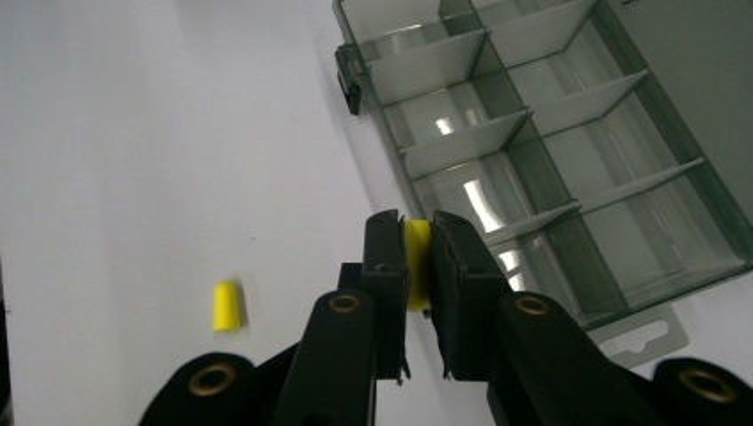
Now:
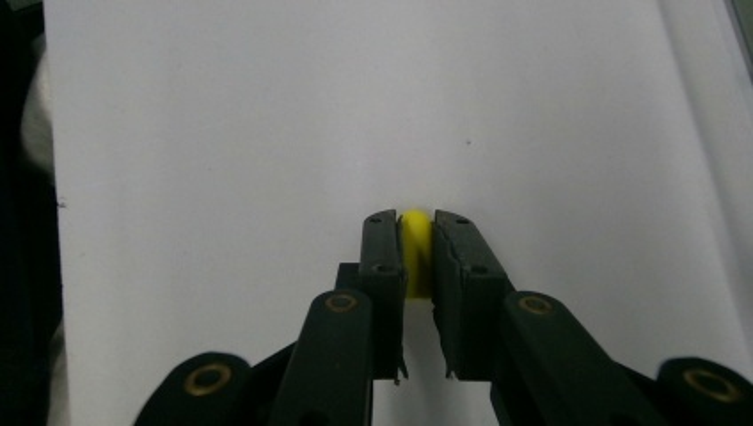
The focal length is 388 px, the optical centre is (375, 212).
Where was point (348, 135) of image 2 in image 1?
[186, 243]
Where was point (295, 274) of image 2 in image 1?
[158, 328]
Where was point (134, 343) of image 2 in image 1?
[57, 389]
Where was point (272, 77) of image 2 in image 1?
[140, 214]
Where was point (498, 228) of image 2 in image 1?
[272, 283]
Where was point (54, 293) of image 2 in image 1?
[0, 380]
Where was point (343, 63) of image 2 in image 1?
[181, 201]
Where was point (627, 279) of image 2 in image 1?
hidden
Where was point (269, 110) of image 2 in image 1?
[139, 234]
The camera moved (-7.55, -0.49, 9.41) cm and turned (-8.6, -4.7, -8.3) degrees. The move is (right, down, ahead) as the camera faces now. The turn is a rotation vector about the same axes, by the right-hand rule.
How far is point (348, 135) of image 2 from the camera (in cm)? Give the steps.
Match in image 1: (186, 243)
Lens distortion: small
Corrected for the turn = (186, 243) rotated by (8.6, 4.7, 8.3) degrees = (225, 160)
Shift in x = 225 − 348 = -123 px
Pixels from centre = 225 − 375 = -150 px
Depth = (focal length × move right − pixels from centre × move ahead) ÷ shift = (388 × (-7.55) − (-150) × 9.41) ÷ (-123) = (-2929.4 − (-1411.5)) ÷ (-123) = -1517.9 ÷ (-123) = 12.3 cm
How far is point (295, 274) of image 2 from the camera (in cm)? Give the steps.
Match in image 1: (158, 328)
Lens distortion: small
Corrected for the turn = (158, 328) rotated by (8.6, 4.7, 8.3) degrees = (194, 236)
Shift in x = 194 − 295 = -101 px
Pixels from centre = 194 − 375 = -181 px
Depth = (focal length × move right − pixels from centre × move ahead) ÷ shift = (388 × (-7.55) − (-181) × 9.41) ÷ (-101) = (-2929.4 − (-1703.21)) ÷ (-101) = -1226.19 ÷ (-101) = 12.1 cm
